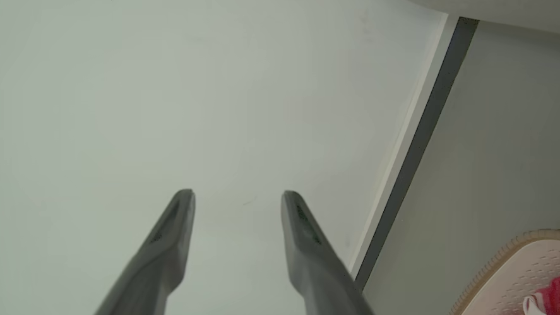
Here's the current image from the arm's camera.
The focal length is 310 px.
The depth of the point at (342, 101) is 61 cm.
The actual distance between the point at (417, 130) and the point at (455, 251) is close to 25 cm.
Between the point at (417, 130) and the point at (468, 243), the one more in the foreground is the point at (468, 243).
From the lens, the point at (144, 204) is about 61 cm away.
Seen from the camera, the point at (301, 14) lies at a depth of 52 cm.
